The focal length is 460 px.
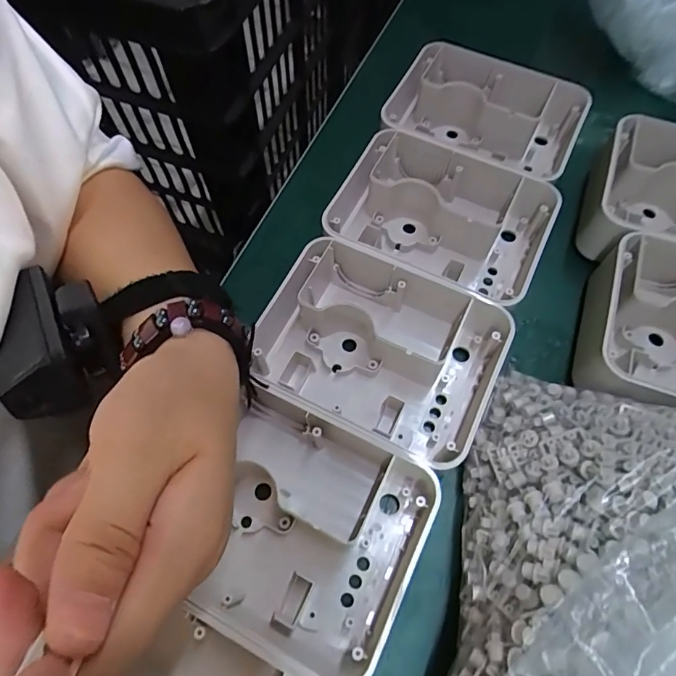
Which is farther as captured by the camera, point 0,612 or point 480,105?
point 480,105

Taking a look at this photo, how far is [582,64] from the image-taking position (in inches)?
16.05

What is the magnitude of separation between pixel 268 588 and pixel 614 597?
152mm

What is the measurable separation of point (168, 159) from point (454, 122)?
0.270 metres

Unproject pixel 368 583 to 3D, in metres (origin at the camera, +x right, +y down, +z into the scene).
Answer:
(0.015, 0.123, 0.232)

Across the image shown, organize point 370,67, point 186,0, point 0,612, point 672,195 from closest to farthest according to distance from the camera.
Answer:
1. point 0,612
2. point 186,0
3. point 672,195
4. point 370,67

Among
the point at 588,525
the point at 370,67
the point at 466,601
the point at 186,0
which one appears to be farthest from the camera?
the point at 370,67

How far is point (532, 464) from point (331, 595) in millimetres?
118

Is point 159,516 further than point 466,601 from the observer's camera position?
No

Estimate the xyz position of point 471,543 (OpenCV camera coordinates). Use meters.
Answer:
(0.063, 0.098, 0.220)

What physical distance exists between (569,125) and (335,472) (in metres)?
0.301

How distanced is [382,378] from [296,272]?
0.273 feet

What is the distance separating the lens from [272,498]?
0.249 metres

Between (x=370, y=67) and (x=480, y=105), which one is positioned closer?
(x=480, y=105)

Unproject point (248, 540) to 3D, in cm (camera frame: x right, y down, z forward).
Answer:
(-4.6, 10.5, 23.8)

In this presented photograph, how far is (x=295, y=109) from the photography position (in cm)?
50.9

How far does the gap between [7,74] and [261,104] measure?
0.281m

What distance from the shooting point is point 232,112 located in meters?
0.381

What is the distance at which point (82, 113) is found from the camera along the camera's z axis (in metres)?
0.230

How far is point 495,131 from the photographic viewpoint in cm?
34.0

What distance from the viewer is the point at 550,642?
0.520ft

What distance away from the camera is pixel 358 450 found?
0.256 m

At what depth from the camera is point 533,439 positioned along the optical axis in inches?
8.41
